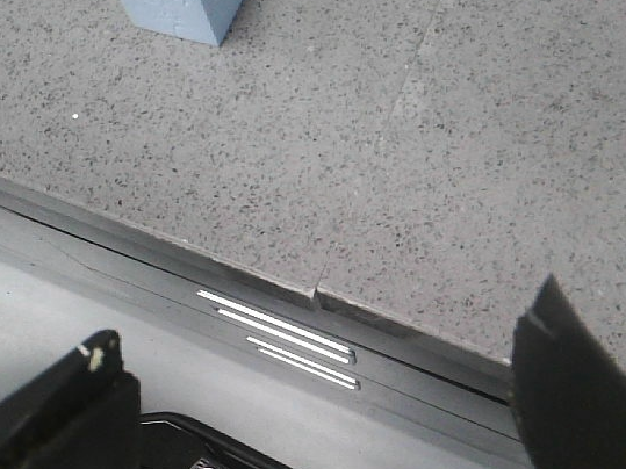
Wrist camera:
From the lens, pixel (20, 427) is about 3.1 inches away.
The z-distance from the camera to pixel (624, 231) is 11.3 inches.
Along the camera's viewing axis, pixel (144, 222) is 12.3 inches out.
